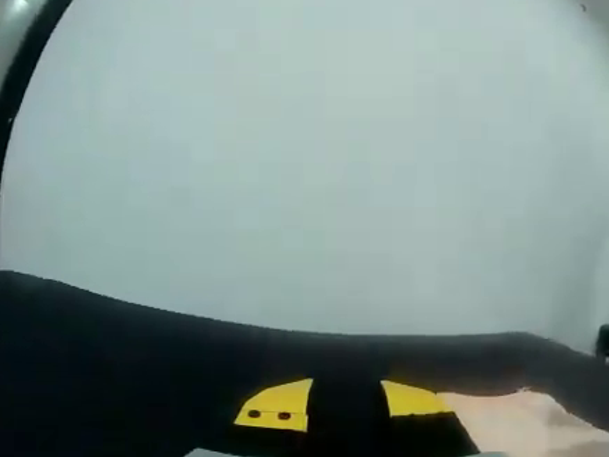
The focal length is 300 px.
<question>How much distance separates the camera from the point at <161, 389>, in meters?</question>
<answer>Approx. 0.212 m</answer>
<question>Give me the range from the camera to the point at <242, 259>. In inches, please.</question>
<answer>Approx. 17.1 in</answer>
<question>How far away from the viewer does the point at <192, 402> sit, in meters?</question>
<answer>Approx. 0.207 m</answer>
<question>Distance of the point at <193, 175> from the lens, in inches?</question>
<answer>Approx. 16.2 in</answer>
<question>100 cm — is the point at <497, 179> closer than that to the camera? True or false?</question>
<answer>True</answer>
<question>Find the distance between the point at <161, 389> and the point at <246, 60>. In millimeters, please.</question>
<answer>Approx. 454 mm</answer>
